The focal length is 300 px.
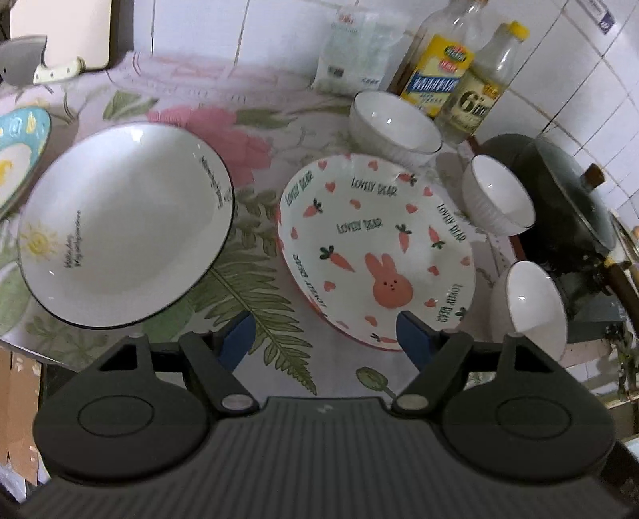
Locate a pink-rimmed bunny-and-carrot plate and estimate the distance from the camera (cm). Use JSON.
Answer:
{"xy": [375, 248], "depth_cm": 29.0}

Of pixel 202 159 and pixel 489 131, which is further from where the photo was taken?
pixel 489 131

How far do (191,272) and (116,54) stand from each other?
41.5cm

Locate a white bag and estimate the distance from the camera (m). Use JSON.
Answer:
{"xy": [352, 52], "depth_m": 0.344}

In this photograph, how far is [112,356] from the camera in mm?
71

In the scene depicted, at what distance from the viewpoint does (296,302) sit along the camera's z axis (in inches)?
9.46

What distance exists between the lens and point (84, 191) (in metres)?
0.21

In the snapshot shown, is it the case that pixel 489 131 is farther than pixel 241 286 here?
Yes

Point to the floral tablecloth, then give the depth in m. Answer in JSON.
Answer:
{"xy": [248, 279], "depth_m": 0.236}

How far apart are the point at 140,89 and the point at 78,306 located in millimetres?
305

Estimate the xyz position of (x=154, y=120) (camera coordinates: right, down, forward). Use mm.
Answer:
(-196, -149, 287)

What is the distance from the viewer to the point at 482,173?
1.168 ft

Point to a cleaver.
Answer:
[28,64]

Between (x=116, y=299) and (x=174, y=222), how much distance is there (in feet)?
0.26

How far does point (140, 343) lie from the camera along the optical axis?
3.14 inches

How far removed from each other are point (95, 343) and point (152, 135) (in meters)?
0.19

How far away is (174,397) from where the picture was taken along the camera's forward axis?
0.188 feet

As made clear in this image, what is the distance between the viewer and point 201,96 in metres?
0.33

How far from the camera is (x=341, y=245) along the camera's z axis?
0.28 m

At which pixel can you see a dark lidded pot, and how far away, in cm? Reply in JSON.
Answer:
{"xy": [566, 199], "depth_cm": 32.2}

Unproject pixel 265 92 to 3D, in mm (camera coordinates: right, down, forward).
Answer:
(-77, -214, 367)

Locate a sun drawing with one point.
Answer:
(38, 242)

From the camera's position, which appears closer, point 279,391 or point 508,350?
point 508,350
